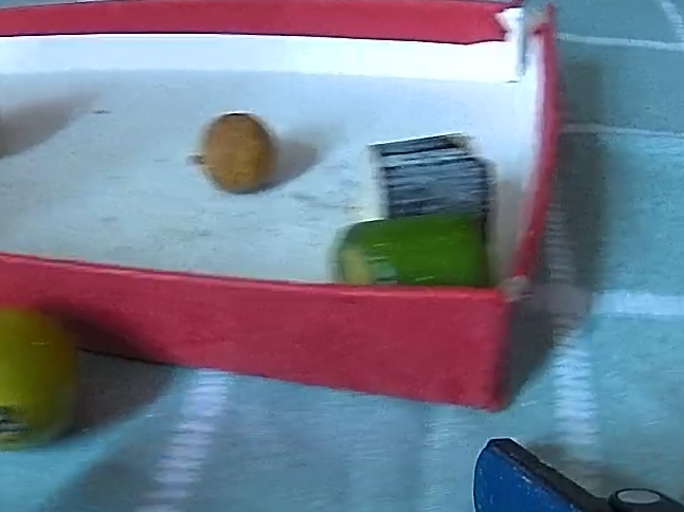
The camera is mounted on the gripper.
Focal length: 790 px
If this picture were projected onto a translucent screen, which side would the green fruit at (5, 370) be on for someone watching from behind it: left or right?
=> right
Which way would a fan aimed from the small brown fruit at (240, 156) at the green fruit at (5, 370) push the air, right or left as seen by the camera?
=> left
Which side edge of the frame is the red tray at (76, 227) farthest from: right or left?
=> right
